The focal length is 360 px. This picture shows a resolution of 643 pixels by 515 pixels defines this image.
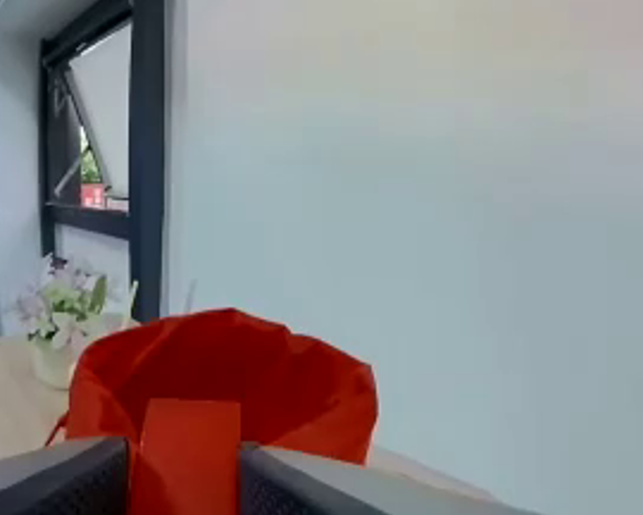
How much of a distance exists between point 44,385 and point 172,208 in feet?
2.40

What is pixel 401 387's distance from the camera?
30.02 inches

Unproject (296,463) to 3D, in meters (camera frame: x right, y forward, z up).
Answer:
(-0.004, 0.088, -0.053)

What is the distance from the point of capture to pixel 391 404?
0.78m

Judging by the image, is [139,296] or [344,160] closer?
[344,160]

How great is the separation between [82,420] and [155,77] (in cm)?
107.5

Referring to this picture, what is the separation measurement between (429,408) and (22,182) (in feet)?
5.97

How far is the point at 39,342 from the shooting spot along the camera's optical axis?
0.39 metres

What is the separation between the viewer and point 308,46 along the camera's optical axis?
765mm

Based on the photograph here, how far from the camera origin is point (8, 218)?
4.014ft

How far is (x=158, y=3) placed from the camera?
2.891ft

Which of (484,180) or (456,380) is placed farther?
(456,380)

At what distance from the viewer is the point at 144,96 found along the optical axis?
910 millimetres

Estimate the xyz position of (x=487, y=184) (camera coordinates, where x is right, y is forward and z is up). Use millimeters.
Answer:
(296, 650, 125)

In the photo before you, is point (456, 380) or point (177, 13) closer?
point (456, 380)

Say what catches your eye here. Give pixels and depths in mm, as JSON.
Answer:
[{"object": "container", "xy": [222, 380], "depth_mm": 265}, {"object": "red block", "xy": [179, 506], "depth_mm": 84}]

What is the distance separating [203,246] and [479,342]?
0.73 metres

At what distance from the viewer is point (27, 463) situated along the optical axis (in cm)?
5.7
